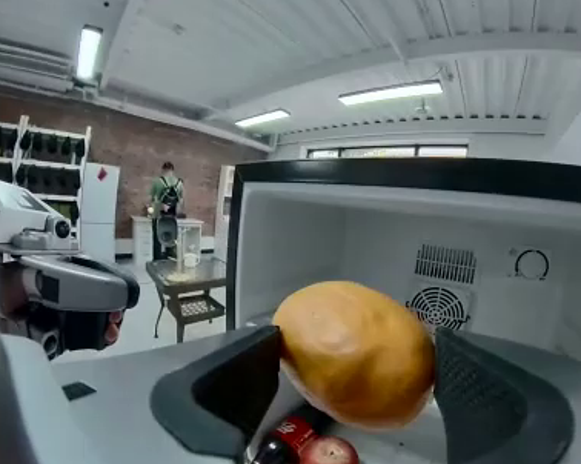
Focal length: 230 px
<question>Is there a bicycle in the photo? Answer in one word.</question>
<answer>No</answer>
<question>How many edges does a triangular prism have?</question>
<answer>Nine edges</answer>
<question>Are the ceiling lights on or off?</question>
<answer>The ceiling lights are on.</answer>
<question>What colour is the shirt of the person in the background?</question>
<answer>Green</answer>
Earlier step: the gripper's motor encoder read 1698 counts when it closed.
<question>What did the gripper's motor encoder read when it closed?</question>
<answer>The encoder read 1698 counts.</answer>
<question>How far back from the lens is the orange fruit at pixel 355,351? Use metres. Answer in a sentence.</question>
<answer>The orange fruit at pixel 355,351 sits 0.083 meters from the camera.</answer>
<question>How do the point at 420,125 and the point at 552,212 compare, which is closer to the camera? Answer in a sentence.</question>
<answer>For the point at 420,125 versus the point at 552,212, closer to the camera is the point at 552,212.</answer>
